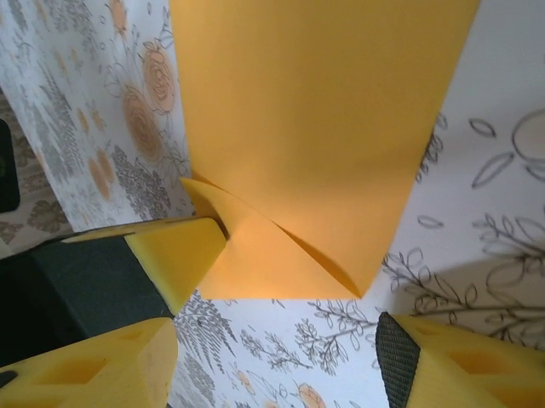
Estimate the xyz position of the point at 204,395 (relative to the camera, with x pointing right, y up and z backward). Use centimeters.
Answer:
(-6.8, -18.6, -31.8)

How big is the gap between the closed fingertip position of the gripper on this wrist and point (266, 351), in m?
0.09

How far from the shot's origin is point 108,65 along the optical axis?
0.18m

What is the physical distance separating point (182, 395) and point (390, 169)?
0.43m

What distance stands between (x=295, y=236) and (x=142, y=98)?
109 mm

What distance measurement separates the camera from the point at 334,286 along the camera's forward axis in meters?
0.11

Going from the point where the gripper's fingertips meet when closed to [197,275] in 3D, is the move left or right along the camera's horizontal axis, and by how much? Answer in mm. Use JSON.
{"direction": "left", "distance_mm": 32}

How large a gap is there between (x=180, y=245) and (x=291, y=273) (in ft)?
0.15

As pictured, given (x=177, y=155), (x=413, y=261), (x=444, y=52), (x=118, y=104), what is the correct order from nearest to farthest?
1. (x=444, y=52)
2. (x=413, y=261)
3. (x=177, y=155)
4. (x=118, y=104)

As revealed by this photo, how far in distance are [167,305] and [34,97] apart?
383mm

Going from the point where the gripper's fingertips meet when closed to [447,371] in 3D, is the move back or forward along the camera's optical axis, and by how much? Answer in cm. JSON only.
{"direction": "back", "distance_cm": 3.3}

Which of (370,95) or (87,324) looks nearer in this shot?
(370,95)

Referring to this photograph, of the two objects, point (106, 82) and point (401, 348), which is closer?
point (401, 348)

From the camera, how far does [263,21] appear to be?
0.09m

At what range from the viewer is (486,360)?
0.07 m

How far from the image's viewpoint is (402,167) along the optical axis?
0.248 ft

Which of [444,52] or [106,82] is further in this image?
[106,82]

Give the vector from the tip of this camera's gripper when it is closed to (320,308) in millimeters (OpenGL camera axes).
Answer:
(15, -2, -28)

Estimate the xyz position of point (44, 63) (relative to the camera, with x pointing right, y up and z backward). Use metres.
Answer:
(-0.197, 0.120, -0.281)

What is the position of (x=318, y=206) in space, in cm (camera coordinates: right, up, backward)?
(1.3, -0.1, -10.0)

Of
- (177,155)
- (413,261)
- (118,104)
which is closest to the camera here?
(413,261)

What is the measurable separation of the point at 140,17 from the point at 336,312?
13.9 cm

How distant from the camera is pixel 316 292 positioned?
11.7 cm

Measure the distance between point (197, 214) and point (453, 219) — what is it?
0.381 ft

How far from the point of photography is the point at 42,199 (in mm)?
645

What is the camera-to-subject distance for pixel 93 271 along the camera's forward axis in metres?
0.12

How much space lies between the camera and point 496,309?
0.236 ft
